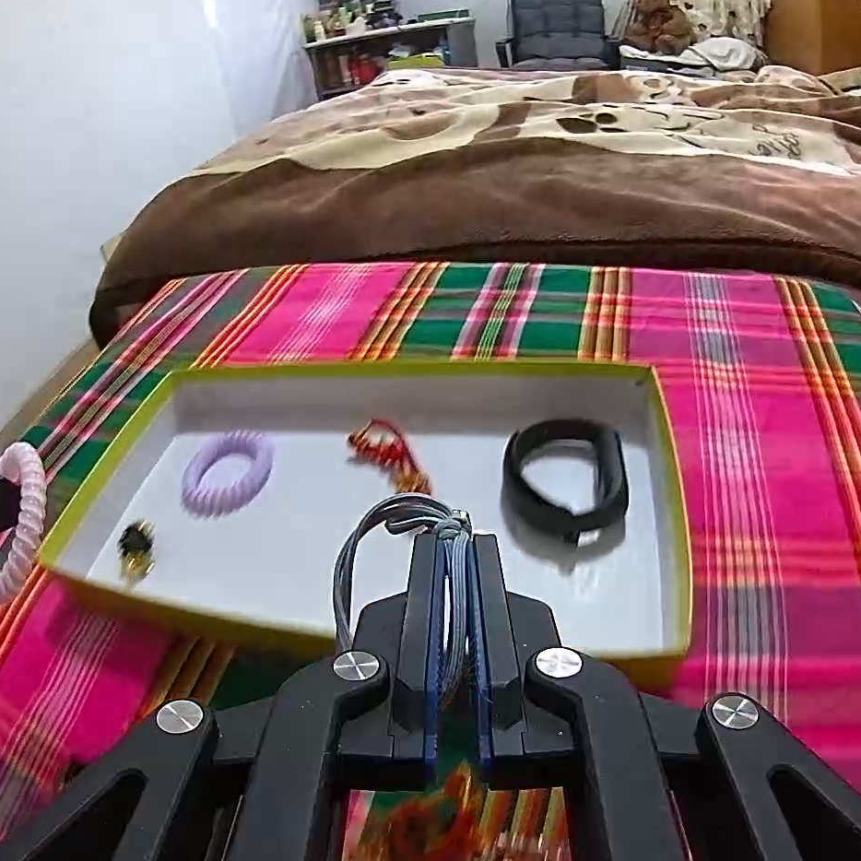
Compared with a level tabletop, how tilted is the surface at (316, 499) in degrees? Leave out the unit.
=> 1
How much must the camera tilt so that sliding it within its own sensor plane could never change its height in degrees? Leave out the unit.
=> 48
